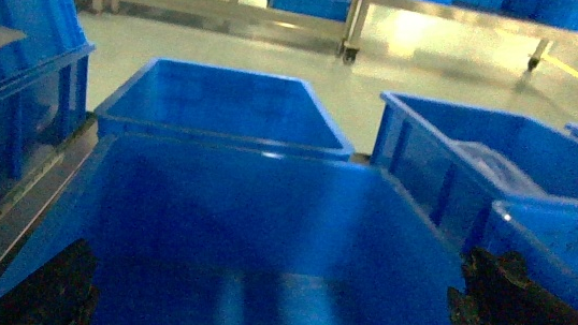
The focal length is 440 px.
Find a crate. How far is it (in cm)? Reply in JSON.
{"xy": [174, 99], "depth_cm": 91.4}
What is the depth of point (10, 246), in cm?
50.3
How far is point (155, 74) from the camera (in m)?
0.86
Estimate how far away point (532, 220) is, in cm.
49.0
